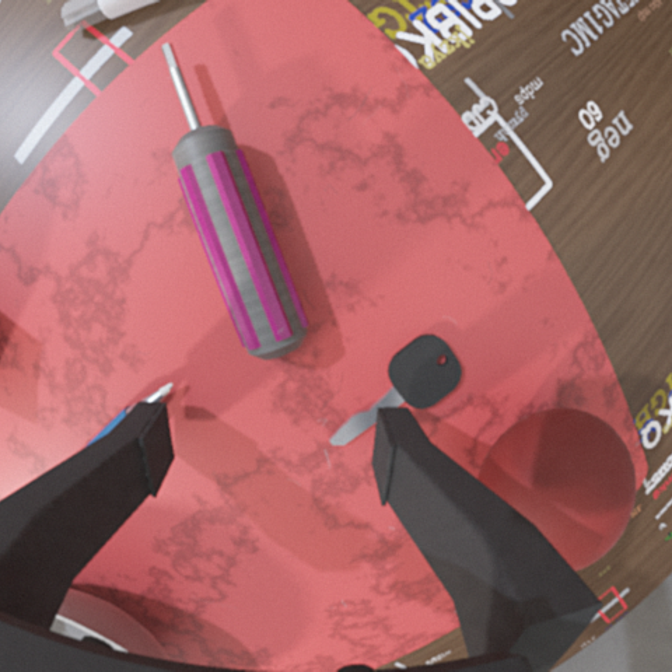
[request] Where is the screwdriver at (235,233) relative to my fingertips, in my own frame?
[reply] Approximately 0.3 inches to the left, 2.5 inches up and 0.2 inches back.
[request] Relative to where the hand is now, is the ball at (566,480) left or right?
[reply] Right for the ball at (566,480).
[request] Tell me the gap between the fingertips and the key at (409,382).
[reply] Approximately 1.9 inches.
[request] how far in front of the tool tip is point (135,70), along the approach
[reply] 0.8 inches.
